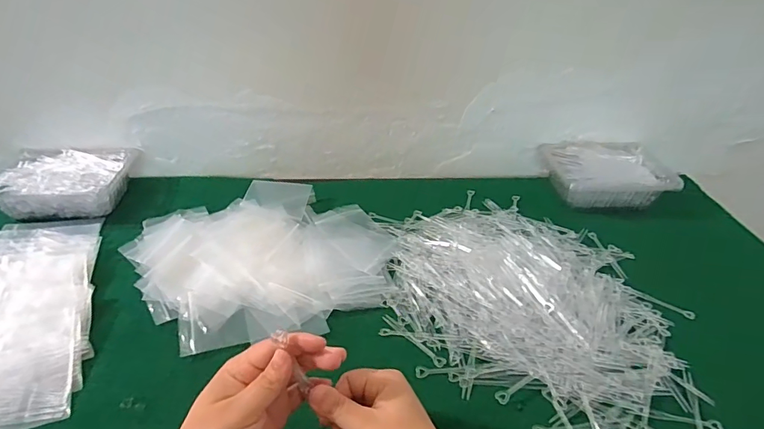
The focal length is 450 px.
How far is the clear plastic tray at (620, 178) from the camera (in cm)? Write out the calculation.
Endpoints: (548, 174), (678, 175)
Actual size ≈ 20.5 cm
Apparent size = sqrt((678 - 548)^2 + (175 - 174)^2) = 130 px
Depth = focal length * actual size / apparent size = 450 * 20.5 / 130 = 71.0 cm
